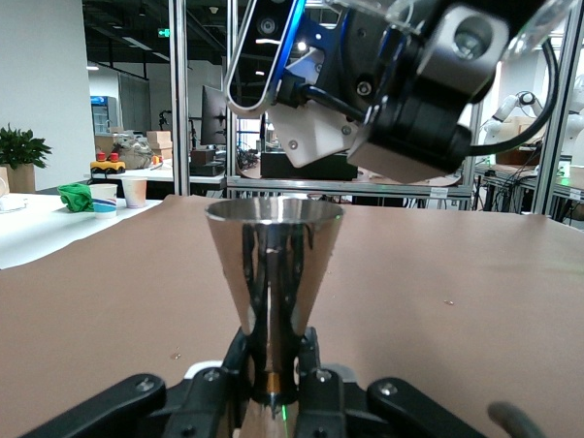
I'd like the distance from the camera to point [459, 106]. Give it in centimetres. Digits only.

15.9

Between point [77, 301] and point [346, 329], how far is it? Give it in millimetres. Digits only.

357

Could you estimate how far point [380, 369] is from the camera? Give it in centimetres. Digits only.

37.8

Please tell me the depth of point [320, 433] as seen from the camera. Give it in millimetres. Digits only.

85

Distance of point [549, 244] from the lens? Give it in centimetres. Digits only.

83.9

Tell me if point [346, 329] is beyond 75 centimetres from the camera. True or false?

false

